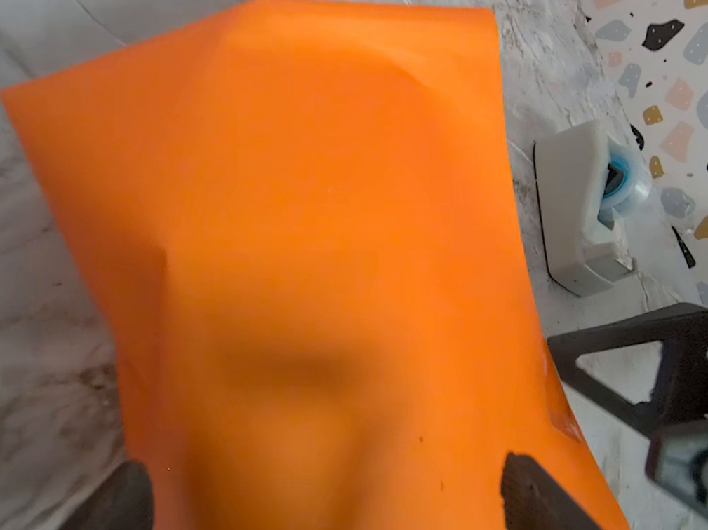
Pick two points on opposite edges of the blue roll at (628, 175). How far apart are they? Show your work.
Real size ≈ 4.4 cm
Edge pixels: (622, 215), (632, 150)
Size in the image = √((632 - 622)² + (215 - 150)²) = 66 px
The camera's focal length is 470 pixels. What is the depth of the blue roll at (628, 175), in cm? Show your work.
Distance from the camera = focal length × real size / size in the image = 470 × 4.4 / 66 = 31.3 cm
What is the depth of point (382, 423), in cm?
11.7
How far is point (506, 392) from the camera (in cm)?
14.5
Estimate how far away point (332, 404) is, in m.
0.113
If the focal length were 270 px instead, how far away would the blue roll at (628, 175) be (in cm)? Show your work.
Distance from the camera = focal length × real size / size in the image = 270 × 4.4 / 66 = 18.0 cm
